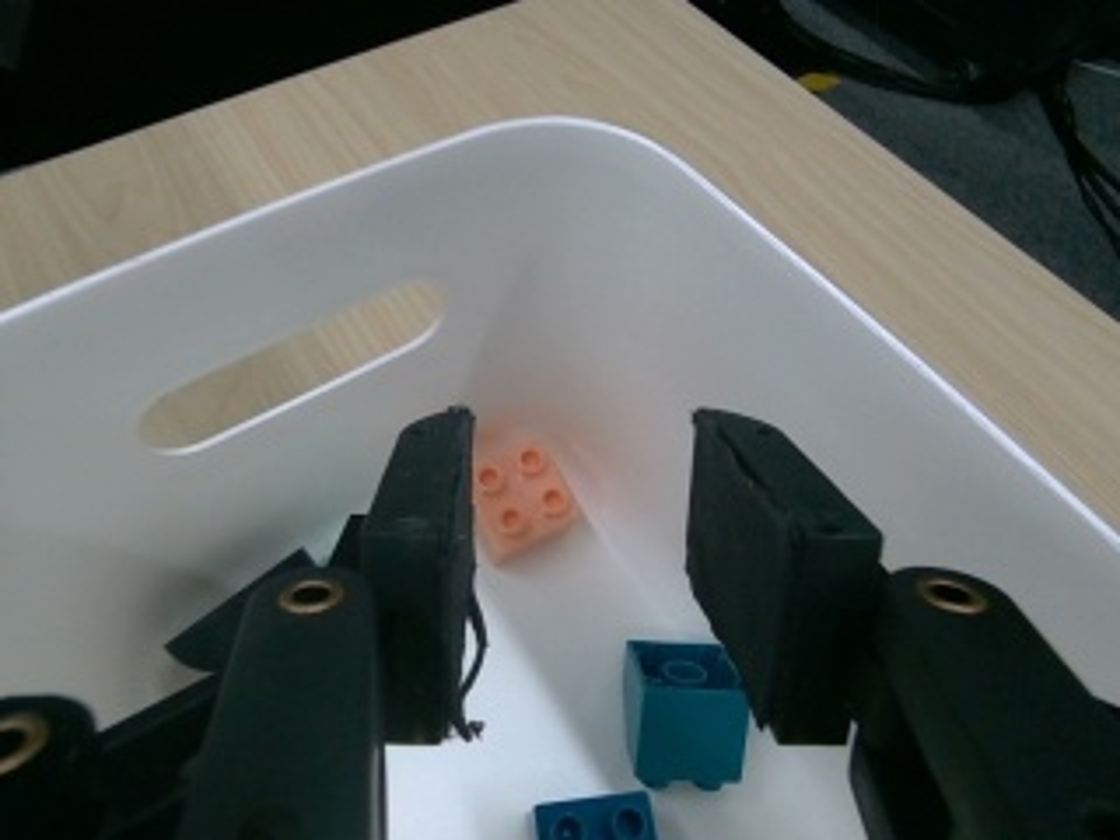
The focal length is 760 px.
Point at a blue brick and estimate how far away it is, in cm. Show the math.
Pixel: (680, 691)
Endpoints: (686, 645), (686, 778)
Size in pixels = 778 - 645 = 133 px
Real size: about 3.9 cm
Depth = focal length * real size / size in pixels = 760 * 3.9 / 133 = 22.3 cm
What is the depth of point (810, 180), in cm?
38.7
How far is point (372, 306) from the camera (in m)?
0.336
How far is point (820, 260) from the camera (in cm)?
35.7
